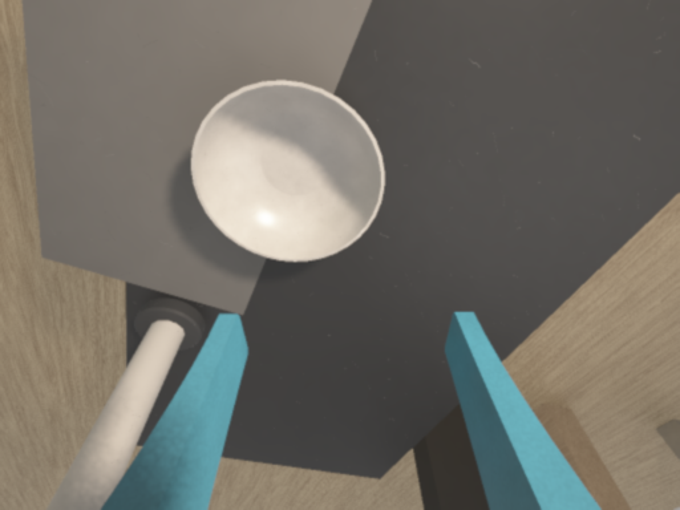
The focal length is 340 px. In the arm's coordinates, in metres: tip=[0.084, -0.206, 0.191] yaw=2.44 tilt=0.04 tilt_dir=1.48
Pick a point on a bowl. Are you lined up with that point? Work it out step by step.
Bowl: pixel (287, 170)
Where the gripper would land: (337, 119)
Error right in the picture ~ -0.054 m
Error up in the picture ~ -0.054 m
Picture right, in the arm's axes = (cos(yaw), sin(yaw)) = (cos(2.44), sin(2.44)) = (-0.764, 0.645)
Picture up, in the arm's axes = (-sin(yaw), cos(yaw)) = (-0.645, -0.764)
Move = error right * picture right + error up * picture up = -0.054 * (-0.764, 0.645) + (-0.054) * (-0.645, -0.764) = (0.076, 0.006) m
Target = tip + move = (0.084, -0.206) + (0.076, 0.006) = (0.160, -0.200) m
Distance to move = sqrt(0.076**2 + 0.006**2) = 0.076 m
Lined up (within 0.02 m)? 0.076 >= 0.02, so no
